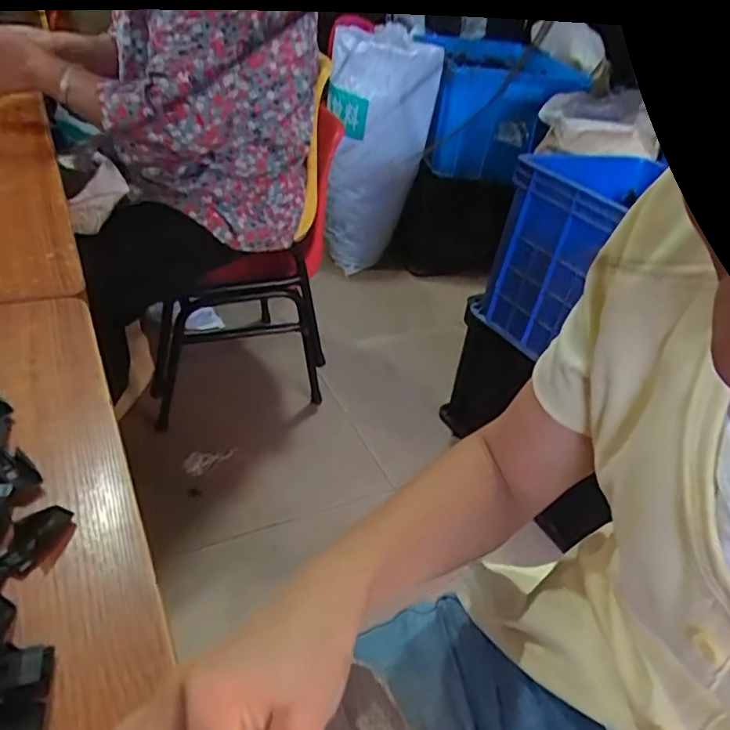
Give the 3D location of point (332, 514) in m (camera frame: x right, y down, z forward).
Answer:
(-0.061, 0.284, 1.127)

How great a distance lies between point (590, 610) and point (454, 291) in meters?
1.48

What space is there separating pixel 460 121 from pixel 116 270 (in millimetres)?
1254

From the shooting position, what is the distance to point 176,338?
1170 mm

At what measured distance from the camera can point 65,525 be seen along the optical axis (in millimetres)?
345

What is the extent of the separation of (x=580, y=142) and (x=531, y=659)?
1164mm

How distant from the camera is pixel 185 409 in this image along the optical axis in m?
1.35

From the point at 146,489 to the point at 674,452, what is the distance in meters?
0.97

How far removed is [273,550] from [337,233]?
1.10m

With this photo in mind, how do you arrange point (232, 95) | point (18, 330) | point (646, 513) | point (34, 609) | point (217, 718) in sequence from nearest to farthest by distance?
point (217, 718) < point (646, 513) < point (34, 609) < point (18, 330) < point (232, 95)

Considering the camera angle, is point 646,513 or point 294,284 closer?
point 646,513

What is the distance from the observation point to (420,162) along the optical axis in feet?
6.18

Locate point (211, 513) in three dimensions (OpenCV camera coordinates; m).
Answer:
(-0.284, 0.275, 1.104)

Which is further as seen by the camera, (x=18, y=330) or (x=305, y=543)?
(x=305, y=543)

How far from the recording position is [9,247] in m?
0.58

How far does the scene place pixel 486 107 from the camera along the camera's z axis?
70.78 inches

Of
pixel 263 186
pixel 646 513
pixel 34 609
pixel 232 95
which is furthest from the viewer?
pixel 263 186

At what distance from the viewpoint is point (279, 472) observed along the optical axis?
1.21m

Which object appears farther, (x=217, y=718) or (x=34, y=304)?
(x=34, y=304)

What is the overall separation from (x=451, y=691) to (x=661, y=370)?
0.26m

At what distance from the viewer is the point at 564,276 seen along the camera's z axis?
1005mm

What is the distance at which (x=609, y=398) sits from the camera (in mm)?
294

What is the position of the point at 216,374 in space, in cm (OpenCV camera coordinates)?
(-33.8, 2.2, 135.9)
